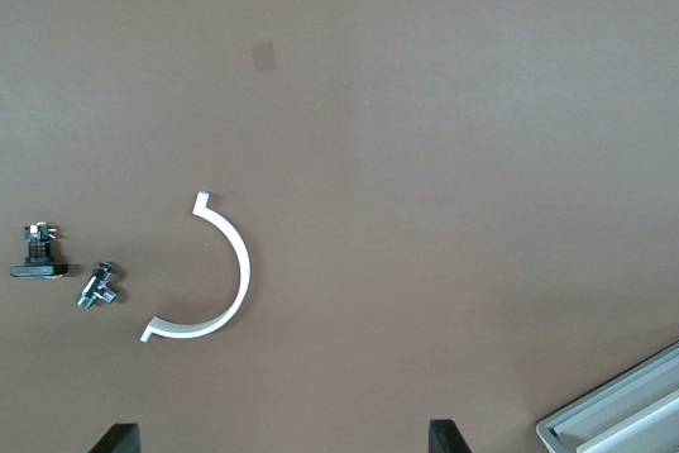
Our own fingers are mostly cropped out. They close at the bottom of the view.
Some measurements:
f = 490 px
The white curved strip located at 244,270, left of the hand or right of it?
Left, as far as I can tell.
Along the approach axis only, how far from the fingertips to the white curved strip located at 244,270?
16.4 inches more.
